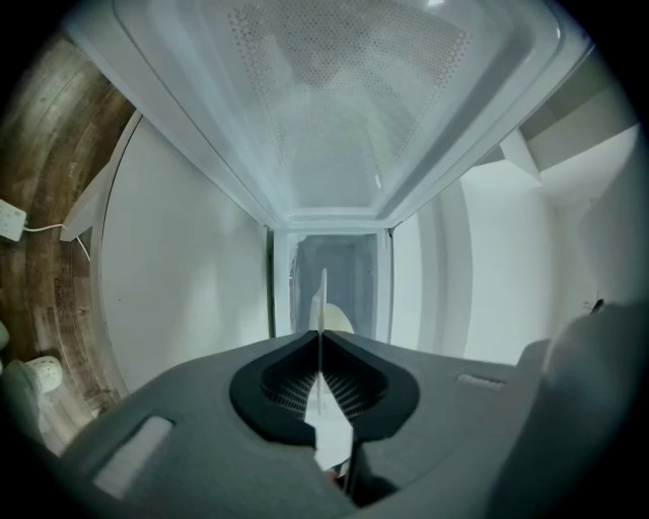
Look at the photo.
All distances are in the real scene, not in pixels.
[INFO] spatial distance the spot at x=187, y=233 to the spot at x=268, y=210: 11.4 centimetres.
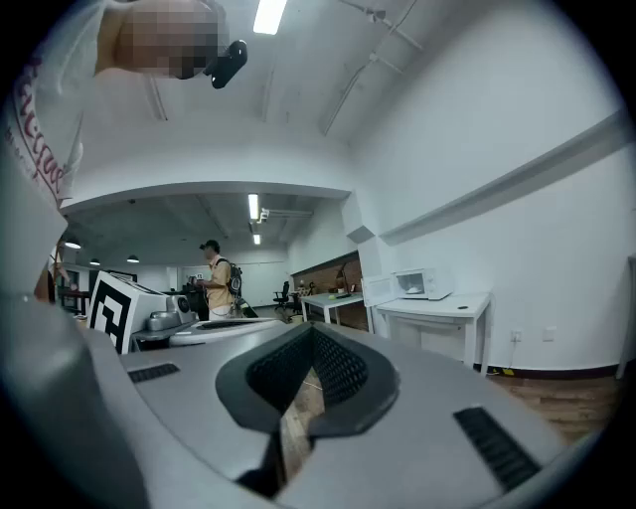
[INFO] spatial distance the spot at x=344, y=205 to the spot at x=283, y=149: 112.4 centimetres.
